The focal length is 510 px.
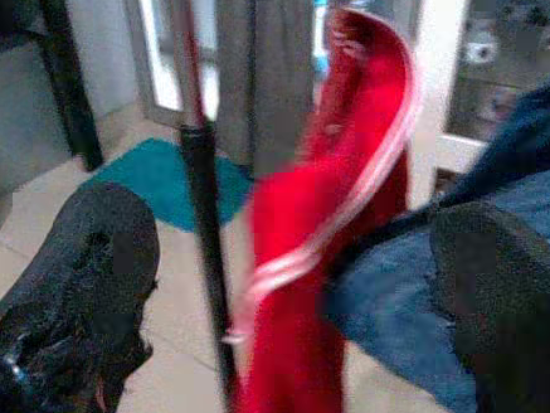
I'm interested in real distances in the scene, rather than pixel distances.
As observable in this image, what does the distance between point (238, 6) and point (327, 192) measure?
0.941 metres

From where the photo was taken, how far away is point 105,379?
66mm

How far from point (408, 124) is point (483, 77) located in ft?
1.838

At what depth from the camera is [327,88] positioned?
34.7 centimetres

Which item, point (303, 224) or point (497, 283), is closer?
point (497, 283)

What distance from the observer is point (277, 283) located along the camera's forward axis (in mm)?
209

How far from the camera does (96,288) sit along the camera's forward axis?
0.069 metres

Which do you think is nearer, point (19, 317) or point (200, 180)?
point (19, 317)

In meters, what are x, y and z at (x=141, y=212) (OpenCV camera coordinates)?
(-0.025, 0.001, 0.094)

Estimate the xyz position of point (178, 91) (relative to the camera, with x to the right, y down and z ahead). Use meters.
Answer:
(-0.072, -0.086, 0.367)

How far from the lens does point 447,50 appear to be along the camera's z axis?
0.708 metres

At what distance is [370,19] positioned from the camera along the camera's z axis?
31.9 centimetres

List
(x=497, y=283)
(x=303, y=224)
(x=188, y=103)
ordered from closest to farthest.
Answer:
(x=497, y=283) → (x=303, y=224) → (x=188, y=103)

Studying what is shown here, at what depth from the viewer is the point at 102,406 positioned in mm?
66

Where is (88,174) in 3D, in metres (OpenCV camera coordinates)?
(-0.546, -0.094, 1.457)

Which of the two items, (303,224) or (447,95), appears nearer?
(303,224)

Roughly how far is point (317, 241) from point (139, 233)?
142mm

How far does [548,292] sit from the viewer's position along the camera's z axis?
0.075 m

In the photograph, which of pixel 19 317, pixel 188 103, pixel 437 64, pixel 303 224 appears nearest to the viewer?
pixel 19 317

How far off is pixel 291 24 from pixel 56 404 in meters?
1.067

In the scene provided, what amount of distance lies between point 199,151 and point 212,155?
14 mm

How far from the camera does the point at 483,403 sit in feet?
0.281
